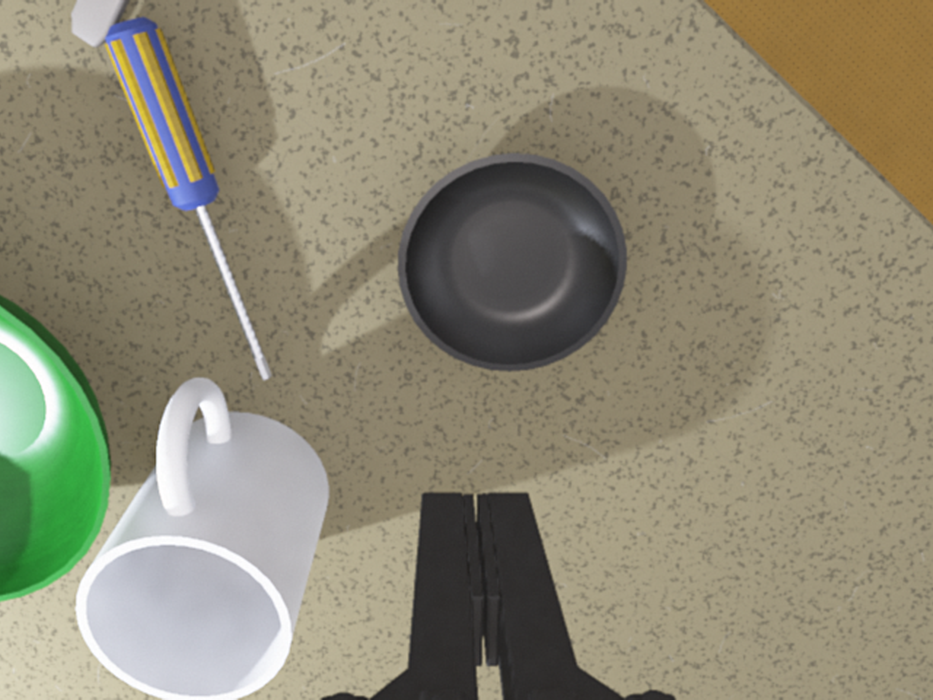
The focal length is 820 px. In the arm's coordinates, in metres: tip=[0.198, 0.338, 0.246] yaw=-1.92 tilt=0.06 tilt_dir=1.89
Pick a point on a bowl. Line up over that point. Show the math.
Bowl: pixel (512, 261)
Going straight down, the gripper lands at: (471, 277)
Gap right in the image ≈ 0.016 m
Gap up in the image ≈ 0.007 m
Image right, in the arm's axes = (cos(yaw), sin(yaw)) = (cos(-1.92), sin(-1.92)) = (-0.342, -0.940)
Image up, in the arm's axes = (-sin(yaw), cos(yaw)) = (0.940, -0.342)
Move = gap right × image right + gap up × image up = 0.016 × (-0.342, -0.940) + 0.007 × (0.940, -0.342) = (0.001, -0.017) m
New position = tip + move = (0.198, 0.338) + (0.001, -0.017) = (0.199, 0.321) m
Length of the move = √(0.001² + (-0.017)²) = 0.017 m
Lined up before moving (within 0.02 m)? 0.017 < 0.02, so yes
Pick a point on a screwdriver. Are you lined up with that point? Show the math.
Screwdriver: pixel (174, 140)
Going straight down, the gripper lands at: (471, 277)
Gap right in the image ≈ -0.108 m
Gap up in the image ≈ 0.057 m
Image right, in the arm's axes = (cos(yaw), sin(yaw)) = (cos(-1.92), sin(-1.92)) = (-0.342, -0.940)
Image up, in the arm's axes = (-sin(yaw), cos(yaw)) = (0.940, -0.342)
Move = gap right × image right + gap up × image up = -0.108 × (-0.342, -0.940) + 0.057 × (0.940, -0.342) = (0.091, 0.082) m
New position = tip + move = (0.198, 0.338) + (0.091, 0.082) = (0.289, 0.420) m
Length of the move = √(0.091² + 0.082²) = 0.122 m
Lined up (within 0.02 m)? 0.122 ≥ 0.02, so no
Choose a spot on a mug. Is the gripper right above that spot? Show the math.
Mug: pixel (200, 595)
Going straight down, the gripper lands at: (471, 277)
Gap right in the image ≈ -0.116 m
Gap up in the image ≈ -0.136 m
Image right, in the arm's axes = (cos(yaw), sin(yaw)) = (cos(-1.92), sin(-1.92)) = (-0.342, -0.940)
Image up, in the arm's axes = (-sin(yaw), cos(yaw)) = (0.940, -0.342)
Move = gap right × image right + gap up × image up = -0.116 × (-0.342, -0.940) + (-0.136) × (0.940, -0.342) = (-0.088, 0.156) m
New position = tip + move = (0.198, 0.338) + (-0.088, 0.156) = (0.110, 0.494) m
Length of the move = √((-0.088)² + 0.156²) = 0.179 m
Lined up (within 0.02 m)? 0.179 ≥ 0.02, so no
